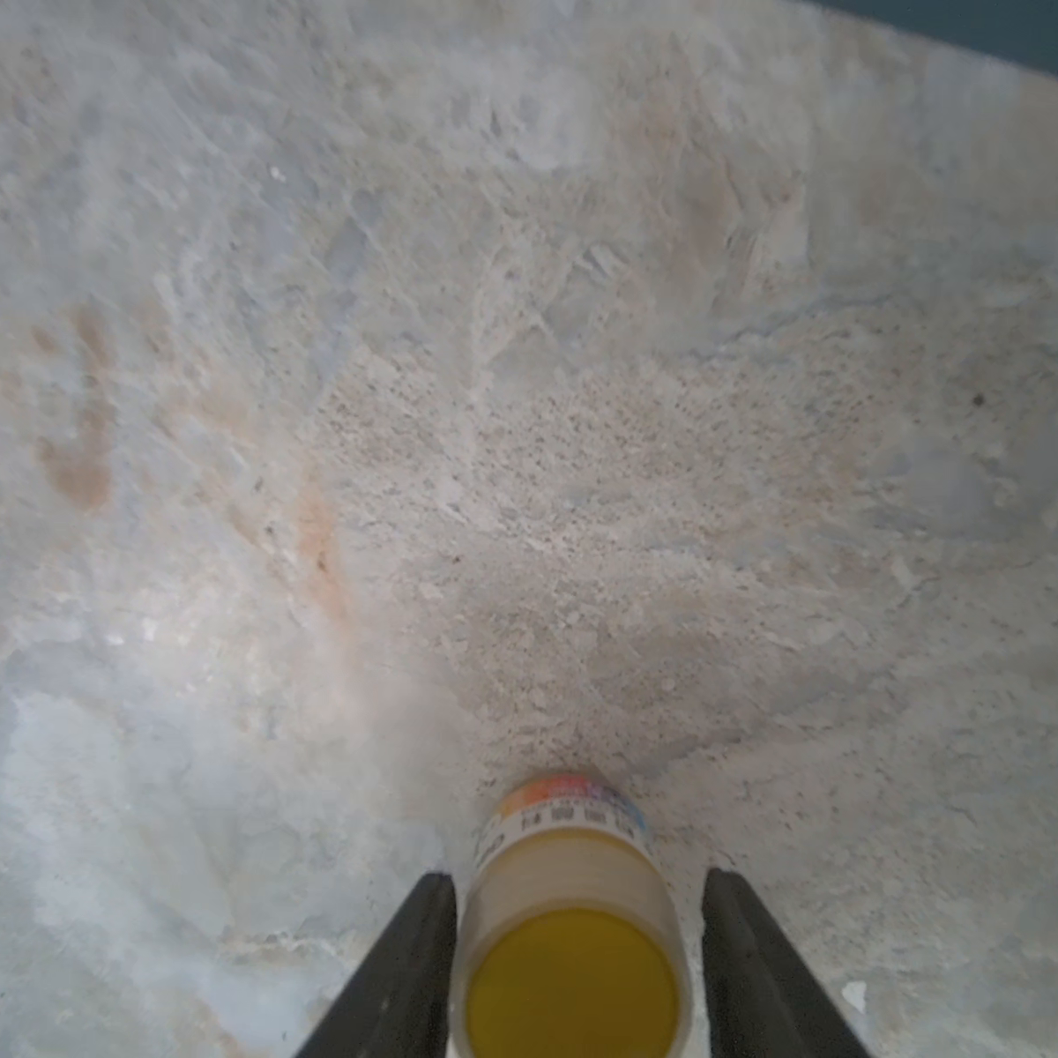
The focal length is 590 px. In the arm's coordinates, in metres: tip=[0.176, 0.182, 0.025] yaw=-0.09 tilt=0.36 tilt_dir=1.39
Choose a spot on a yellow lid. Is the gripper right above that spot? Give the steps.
Yellow lid: pixel (572, 926)
Spot straight below the gripper: (583, 895)
Gap right in the picture ≈ -0.002 m
Gap up in the picture ≈ 0.008 m (measured in the arm's xy plane; from this camera angle, the point appears below the landing spot)
Picture right, in the arm's axes = (cos(yaw), sin(yaw)) = (cos(-0.09), sin(-0.09)) = (0.996, -0.090)
Picture up, in the arm's axes = (-sin(yaw), cos(yaw)) = (0.090, 0.996)
Move = gap right · picture right + gap up · picture up = -0.002 · (0.996, -0.090) + 0.008 · (0.090, 0.996) = (-0.001, 0.008) m
Target = tip + move = (0.176, 0.182) + (-0.001, 0.008) = (0.175, 0.190) m
Distance to move = √((-0.001)² + 0.008²) = 0.008 m
Lined up (within 0.02 m)? 0.008 < 0.02, so yes
